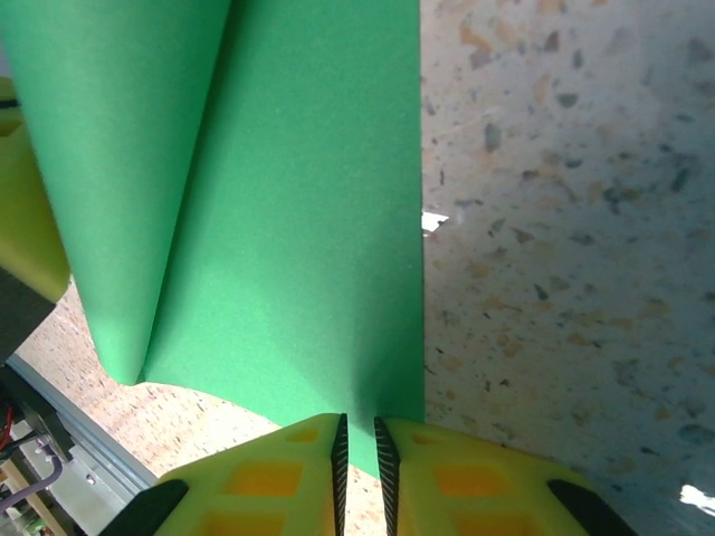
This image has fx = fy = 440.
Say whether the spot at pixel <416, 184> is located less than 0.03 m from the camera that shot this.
nope
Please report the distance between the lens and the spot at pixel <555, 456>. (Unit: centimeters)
Around 6.8 cm.
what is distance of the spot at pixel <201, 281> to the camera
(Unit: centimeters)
The depth is 10.5 cm.
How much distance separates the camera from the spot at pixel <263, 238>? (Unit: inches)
Roughly 3.3 in from the viewpoint.
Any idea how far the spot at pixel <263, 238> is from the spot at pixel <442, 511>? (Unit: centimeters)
About 5.6 cm.
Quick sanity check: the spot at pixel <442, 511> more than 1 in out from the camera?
yep
